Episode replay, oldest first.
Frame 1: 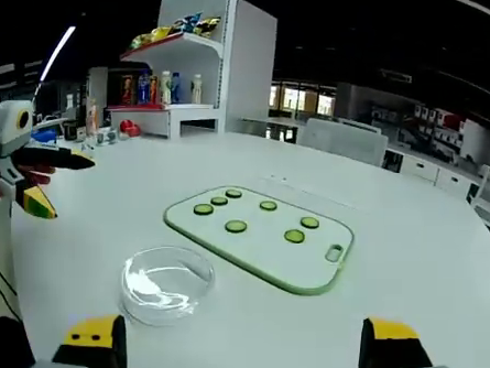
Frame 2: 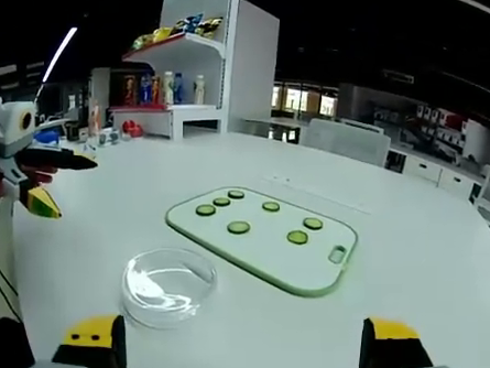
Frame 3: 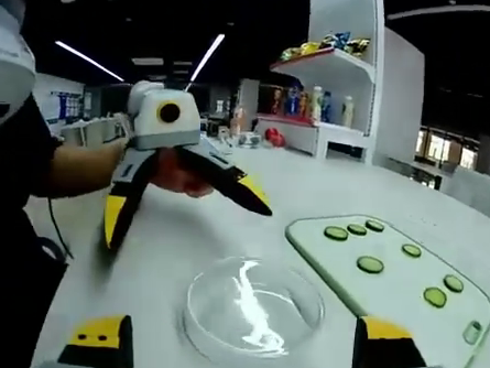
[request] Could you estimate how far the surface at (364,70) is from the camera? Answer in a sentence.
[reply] It's about 39.1 inches away.
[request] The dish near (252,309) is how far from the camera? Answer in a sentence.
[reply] It's 6.5 inches away.
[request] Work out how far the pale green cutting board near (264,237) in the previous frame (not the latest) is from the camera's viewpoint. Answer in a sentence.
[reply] The pale green cutting board near (264,237) in the previous frame (not the latest) sits about 13.1 inches away.
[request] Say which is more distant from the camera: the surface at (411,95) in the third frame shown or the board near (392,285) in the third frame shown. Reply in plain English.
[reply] Looks like the surface at (411,95) in the third frame shown.
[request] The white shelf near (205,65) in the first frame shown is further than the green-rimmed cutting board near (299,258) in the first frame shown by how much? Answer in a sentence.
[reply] The white shelf near (205,65) in the first frame shown sits 37.3 inches further back.
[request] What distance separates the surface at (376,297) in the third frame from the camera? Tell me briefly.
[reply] Roughly 6.8 inches.
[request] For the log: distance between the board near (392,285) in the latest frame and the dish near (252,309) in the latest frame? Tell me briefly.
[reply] 6.0 inches
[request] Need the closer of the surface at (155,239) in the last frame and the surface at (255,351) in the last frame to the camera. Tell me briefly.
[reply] The surface at (255,351) in the last frame, I think.
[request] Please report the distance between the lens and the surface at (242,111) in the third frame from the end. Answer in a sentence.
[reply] The depth is 126.6 inches.
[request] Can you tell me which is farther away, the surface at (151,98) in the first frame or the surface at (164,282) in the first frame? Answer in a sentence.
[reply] The surface at (151,98) in the first frame lies farther out.
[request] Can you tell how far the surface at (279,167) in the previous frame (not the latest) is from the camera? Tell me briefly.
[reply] Depth: 28.2 inches.
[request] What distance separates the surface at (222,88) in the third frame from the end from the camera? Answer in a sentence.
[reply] The depth is 49.8 inches.
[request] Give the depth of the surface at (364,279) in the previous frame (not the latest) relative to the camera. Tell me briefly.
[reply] Roughly 10.2 inches.
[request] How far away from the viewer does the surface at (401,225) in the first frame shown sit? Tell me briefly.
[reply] Around 16.5 inches.
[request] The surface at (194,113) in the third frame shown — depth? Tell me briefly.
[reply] 9.9 inches from the camera.
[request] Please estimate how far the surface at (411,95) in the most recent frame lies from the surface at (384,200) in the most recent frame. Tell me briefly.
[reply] roughly 129.2 inches
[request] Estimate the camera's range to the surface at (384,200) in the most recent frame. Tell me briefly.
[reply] About 19.7 inches.
